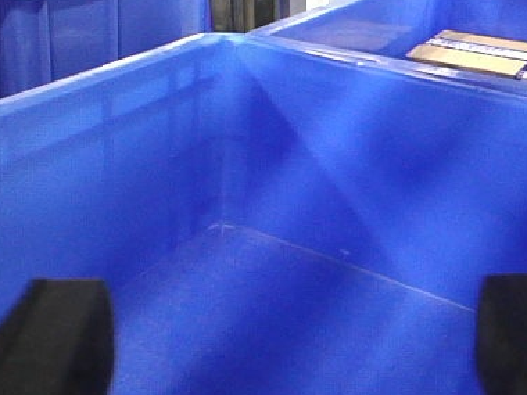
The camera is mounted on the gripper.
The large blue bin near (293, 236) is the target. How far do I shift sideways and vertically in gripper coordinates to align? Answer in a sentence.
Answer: The in-plane displacement from the gripper axis to the large blue bin near (293, 236) amounts to 0.8 centimetres right and 18.6 centimetres down.
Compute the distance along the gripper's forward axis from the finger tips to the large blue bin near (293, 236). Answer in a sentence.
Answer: Along the tool axis, the large blue bin near (293, 236) sits beyond the tool tip by 36.0 centimetres.
